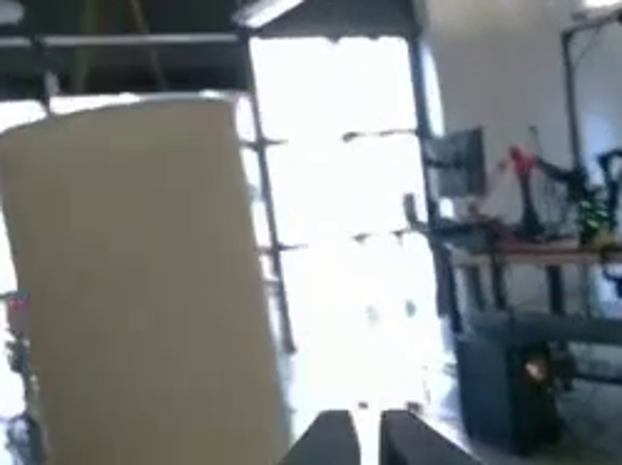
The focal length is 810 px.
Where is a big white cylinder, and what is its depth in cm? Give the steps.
Location: (123, 185)
Edge pixels: (31, 347), (264, 307)
Size in pixels = √((264 − 31)² + (347 − 307)²) = 236 px
Actual size ≈ 13.3 cm
Depth = focal length × actual size ÷ size in pixels = 810 × 13.3 ÷ 236 = 45.6 cm
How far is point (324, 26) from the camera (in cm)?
488.3
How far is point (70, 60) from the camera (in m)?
4.38
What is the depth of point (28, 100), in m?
4.30
